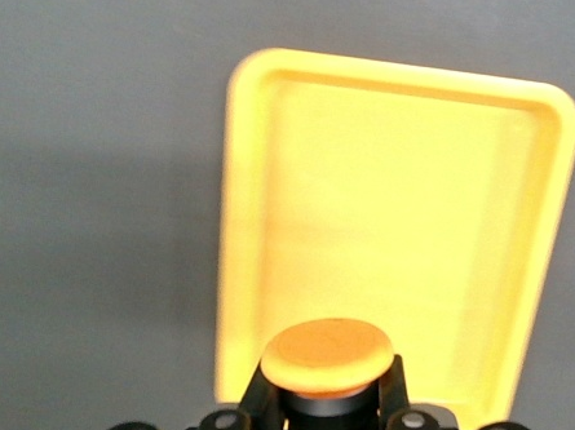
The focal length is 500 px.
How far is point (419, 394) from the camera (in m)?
0.484
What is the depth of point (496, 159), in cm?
41.3
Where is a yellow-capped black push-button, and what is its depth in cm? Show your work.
Position in the image: (327, 355)
Edge pixels: (261, 358), (393, 358)
Size in pixels = 393 − 261 = 132 px
Actual size ≈ 3.8 cm
Distance = focal length × actual size ÷ size in pixels = 500 × 3.8 ÷ 132 = 14.4 cm
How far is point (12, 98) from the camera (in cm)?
39.2
